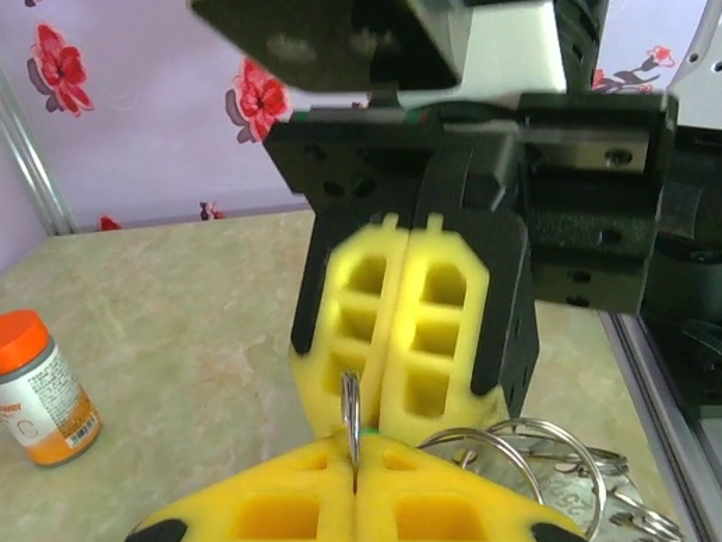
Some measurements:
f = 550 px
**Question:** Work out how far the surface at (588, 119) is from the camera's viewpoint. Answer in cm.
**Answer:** around 12.5 cm

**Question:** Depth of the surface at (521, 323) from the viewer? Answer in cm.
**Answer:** around 12.4 cm

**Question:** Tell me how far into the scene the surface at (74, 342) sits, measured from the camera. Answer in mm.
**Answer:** around 540 mm

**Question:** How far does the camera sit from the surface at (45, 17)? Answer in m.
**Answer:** around 0.683 m

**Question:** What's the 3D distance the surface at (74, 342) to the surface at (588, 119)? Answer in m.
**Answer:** around 0.545 m

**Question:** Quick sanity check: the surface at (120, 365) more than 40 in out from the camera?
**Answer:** no

